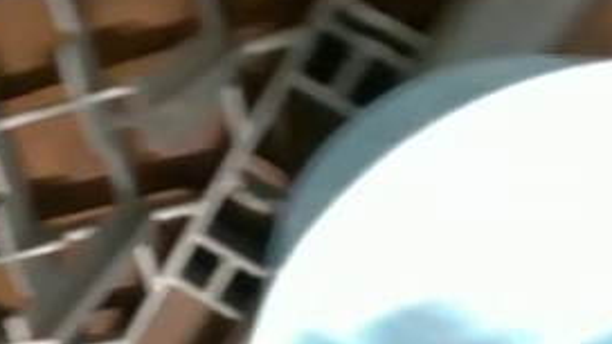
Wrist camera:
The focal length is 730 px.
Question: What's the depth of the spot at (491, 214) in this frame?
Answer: 20.2 cm

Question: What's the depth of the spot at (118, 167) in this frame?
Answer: 20.9 cm

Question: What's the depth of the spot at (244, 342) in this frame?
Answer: 19.9 cm

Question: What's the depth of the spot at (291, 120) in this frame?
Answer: 20.6 cm

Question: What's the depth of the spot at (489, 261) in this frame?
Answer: 20.6 cm

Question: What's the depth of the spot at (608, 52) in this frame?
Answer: 20.5 cm

